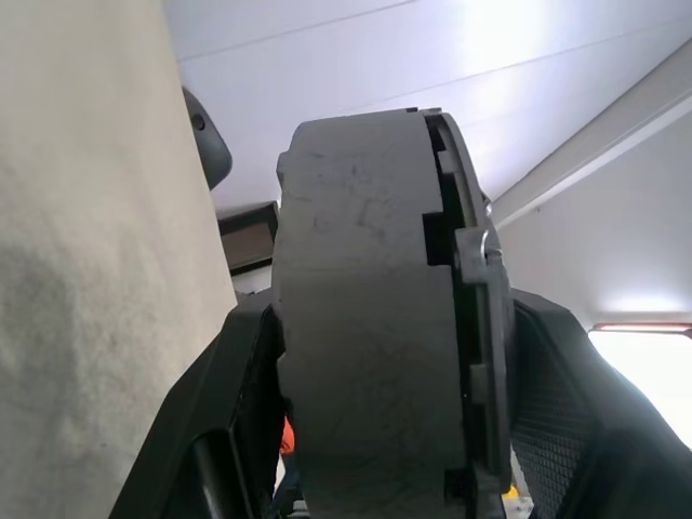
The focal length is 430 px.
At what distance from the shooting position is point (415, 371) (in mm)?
68

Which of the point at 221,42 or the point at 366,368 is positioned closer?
the point at 366,368

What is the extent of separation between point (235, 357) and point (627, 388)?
62mm

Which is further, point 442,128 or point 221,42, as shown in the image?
point 221,42

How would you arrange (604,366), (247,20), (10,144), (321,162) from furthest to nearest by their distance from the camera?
(247,20)
(10,144)
(321,162)
(604,366)

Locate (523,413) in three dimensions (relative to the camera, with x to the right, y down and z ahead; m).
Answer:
(0.032, 0.028, 0.075)

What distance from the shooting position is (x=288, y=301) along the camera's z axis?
0.07 m

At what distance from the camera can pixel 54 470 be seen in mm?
147

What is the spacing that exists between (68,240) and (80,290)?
1.00 inches

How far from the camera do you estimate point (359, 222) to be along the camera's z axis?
0.251 feet

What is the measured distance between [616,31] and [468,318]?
1.26 m

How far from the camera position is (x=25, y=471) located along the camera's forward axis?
0.14 metres

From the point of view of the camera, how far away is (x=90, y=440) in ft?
0.56

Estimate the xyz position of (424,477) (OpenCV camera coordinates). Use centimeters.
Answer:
(1.3, 3.7, 7.2)

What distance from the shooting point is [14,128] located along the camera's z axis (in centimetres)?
18.7

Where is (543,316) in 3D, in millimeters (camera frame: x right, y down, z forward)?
(35, 10, 74)

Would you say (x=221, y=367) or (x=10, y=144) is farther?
(x=10, y=144)

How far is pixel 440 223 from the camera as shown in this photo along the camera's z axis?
7.8 centimetres

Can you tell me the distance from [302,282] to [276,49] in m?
0.92

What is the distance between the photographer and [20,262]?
16.3cm

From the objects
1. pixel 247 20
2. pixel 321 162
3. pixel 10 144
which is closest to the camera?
pixel 321 162

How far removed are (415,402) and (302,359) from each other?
2.0cm
